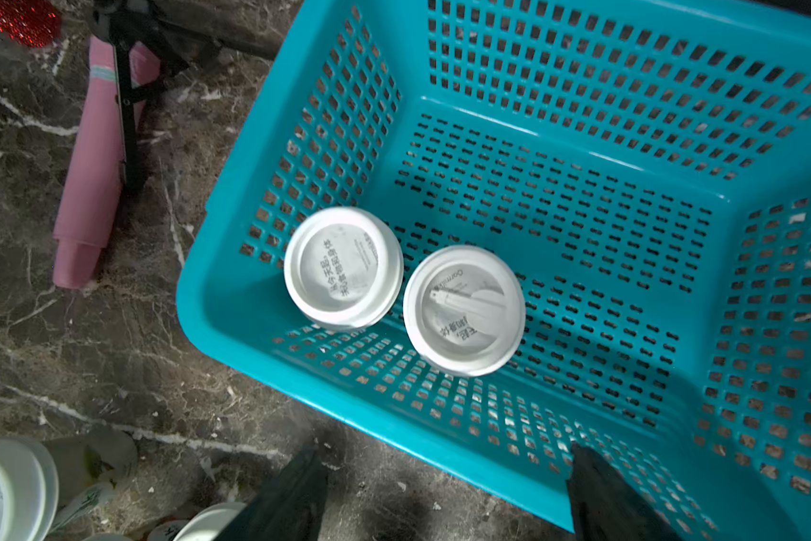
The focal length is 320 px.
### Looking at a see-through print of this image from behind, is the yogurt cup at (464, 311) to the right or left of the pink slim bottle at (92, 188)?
left

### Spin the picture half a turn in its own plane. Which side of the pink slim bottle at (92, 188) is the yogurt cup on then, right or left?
left

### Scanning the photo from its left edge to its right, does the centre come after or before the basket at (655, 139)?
before

